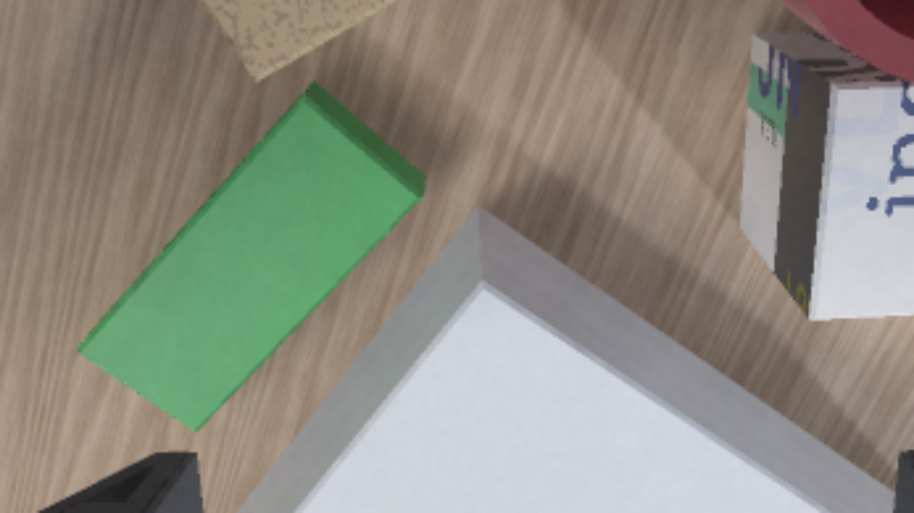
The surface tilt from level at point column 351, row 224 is 0 degrees.
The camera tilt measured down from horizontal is 67 degrees.
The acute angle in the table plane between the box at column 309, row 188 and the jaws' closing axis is 46 degrees.
